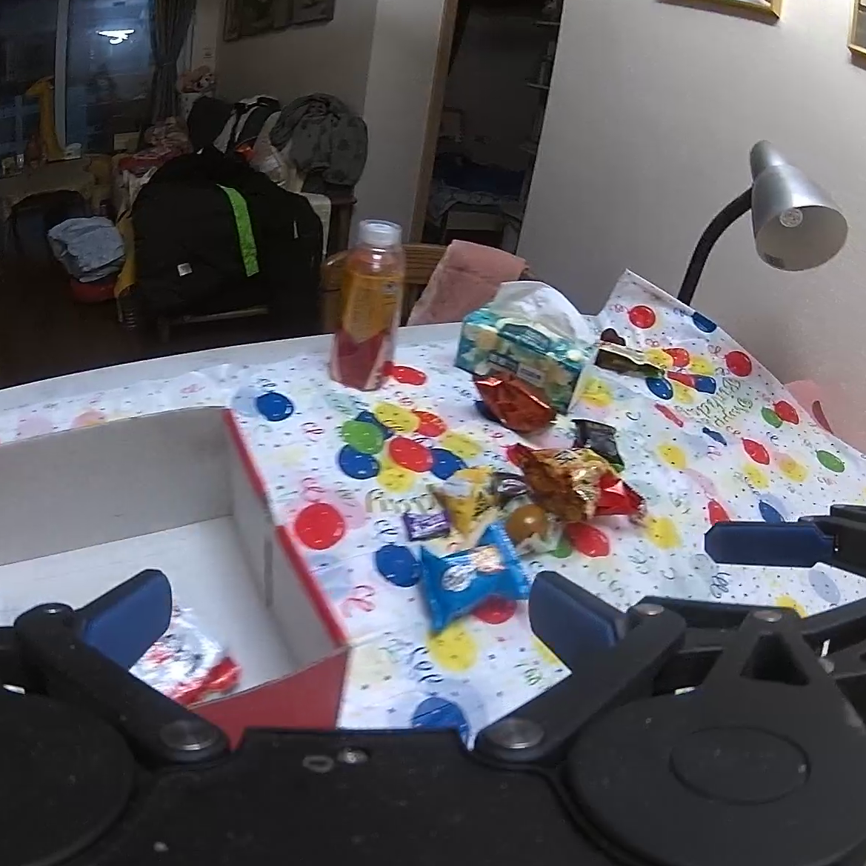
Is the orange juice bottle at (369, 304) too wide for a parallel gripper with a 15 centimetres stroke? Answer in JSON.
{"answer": false}
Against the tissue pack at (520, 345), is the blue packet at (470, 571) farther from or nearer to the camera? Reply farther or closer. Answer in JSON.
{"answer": "closer"}
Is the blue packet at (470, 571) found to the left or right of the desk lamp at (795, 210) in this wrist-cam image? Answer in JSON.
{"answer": "left"}
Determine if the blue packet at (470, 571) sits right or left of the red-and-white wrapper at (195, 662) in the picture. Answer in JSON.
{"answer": "right"}
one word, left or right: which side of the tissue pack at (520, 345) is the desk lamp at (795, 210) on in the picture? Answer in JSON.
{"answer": "right"}
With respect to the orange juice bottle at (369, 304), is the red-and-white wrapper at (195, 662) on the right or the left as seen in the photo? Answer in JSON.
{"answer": "left"}
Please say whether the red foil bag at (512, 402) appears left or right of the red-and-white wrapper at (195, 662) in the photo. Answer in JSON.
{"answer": "right"}
